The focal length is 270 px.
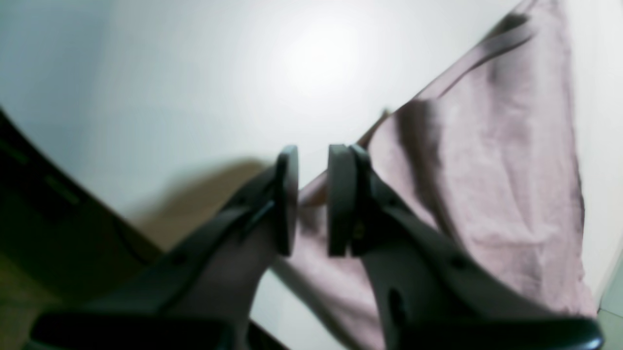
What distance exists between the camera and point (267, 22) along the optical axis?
0.391 feet

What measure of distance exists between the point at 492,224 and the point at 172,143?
255mm

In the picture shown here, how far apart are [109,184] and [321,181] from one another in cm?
9.6

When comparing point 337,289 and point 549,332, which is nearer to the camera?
point 549,332

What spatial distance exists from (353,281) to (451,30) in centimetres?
17.5

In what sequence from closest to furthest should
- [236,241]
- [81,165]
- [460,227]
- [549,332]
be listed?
[549,332], [236,241], [81,165], [460,227]

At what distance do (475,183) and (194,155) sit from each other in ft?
0.681

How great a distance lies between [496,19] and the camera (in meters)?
0.190

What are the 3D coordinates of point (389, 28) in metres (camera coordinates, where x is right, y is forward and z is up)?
(0.041, 0.150, 0.085)

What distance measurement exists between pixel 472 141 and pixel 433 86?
6.2 cm

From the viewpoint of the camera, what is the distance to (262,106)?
12.7cm

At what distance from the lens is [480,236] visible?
22.6 centimetres

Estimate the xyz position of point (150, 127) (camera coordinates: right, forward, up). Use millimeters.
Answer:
(-68, 107, 21)

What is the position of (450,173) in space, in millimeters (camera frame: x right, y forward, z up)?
(99, 195, 3)

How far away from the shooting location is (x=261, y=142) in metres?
0.131

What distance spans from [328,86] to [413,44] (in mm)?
65

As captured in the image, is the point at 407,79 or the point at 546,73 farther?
the point at 546,73

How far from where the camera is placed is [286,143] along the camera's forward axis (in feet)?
0.446

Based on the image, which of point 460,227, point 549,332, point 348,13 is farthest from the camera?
point 460,227

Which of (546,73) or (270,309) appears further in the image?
(546,73)

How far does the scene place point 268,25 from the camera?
119mm

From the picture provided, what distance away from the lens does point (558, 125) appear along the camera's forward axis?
0.876ft

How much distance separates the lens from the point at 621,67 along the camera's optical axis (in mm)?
318
